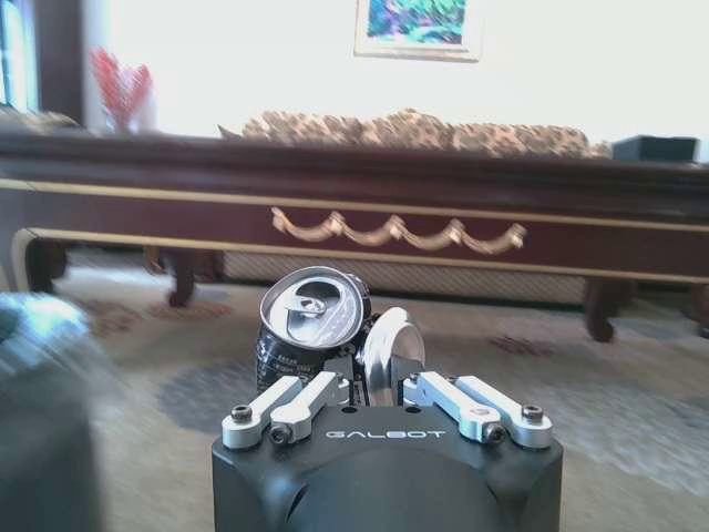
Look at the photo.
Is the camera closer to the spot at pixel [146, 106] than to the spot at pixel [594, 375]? No.
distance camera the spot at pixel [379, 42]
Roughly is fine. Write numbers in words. Two hundred seventy centimetres.
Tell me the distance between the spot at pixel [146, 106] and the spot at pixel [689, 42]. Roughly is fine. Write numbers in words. Three hundred forty centimetres.
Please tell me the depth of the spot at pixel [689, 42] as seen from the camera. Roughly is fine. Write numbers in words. Two hundred fifty-six centimetres.
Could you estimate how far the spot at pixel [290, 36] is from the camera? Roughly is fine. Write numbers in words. Two hundred seventy-four centimetres.
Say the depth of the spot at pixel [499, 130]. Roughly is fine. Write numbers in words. Two hundred forty-three centimetres.
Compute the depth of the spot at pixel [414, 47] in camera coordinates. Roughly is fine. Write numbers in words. Two hundred sixty-nine centimetres.
